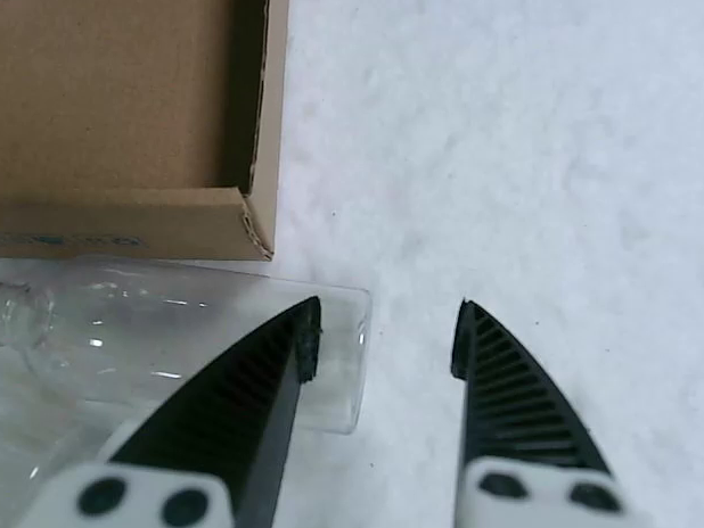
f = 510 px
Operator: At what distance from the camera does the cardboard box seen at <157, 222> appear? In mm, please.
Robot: Around 141 millimeters.
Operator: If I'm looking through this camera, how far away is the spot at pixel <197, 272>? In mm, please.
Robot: About 178 millimeters from the camera.
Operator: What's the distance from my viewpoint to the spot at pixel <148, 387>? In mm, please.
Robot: The depth is 169 millimeters.
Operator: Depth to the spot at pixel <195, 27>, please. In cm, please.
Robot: Around 20.9 centimeters.
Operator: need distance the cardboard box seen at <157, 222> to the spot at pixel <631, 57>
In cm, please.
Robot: I get 19.4 centimeters.
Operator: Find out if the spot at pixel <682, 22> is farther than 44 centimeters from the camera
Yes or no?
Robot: no
